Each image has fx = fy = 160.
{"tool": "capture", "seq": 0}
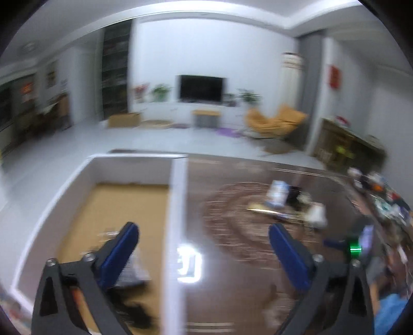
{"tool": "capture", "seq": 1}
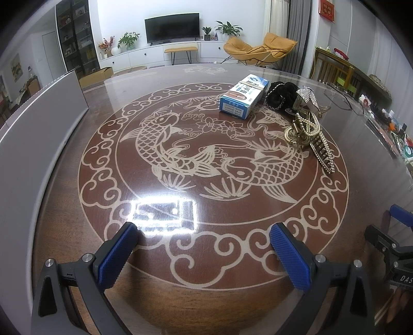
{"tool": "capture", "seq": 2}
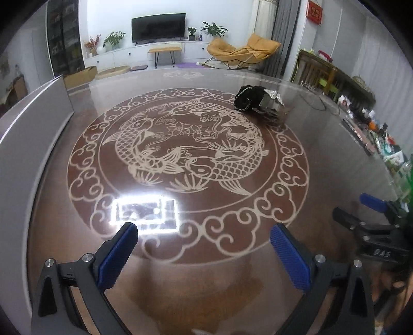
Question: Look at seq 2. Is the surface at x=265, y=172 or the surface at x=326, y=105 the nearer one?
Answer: the surface at x=265, y=172

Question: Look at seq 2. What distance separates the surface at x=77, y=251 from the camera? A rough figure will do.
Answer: 0.1 meters

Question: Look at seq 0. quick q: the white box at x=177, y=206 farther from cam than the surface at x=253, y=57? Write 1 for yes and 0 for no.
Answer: 0

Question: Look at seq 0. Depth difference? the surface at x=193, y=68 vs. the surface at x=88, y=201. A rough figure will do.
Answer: 2.0 meters

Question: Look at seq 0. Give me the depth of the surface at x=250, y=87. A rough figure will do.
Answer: 2.5 meters

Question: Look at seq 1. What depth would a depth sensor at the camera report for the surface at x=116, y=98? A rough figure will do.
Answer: 0.3 meters

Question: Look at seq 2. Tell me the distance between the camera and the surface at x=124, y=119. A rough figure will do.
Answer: 0.2 meters

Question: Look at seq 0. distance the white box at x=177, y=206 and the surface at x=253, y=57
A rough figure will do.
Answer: 3.2 meters

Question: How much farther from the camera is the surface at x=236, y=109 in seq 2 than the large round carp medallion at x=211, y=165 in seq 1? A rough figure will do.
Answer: 0.1 meters

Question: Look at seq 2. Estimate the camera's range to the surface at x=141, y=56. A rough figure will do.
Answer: 1.9 meters

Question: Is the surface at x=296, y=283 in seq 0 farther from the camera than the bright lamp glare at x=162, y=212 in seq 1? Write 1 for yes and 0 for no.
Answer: 0

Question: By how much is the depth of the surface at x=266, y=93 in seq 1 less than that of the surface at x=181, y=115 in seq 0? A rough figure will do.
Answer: 2.5 meters

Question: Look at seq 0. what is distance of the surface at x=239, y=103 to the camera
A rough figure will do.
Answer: 2.7 meters

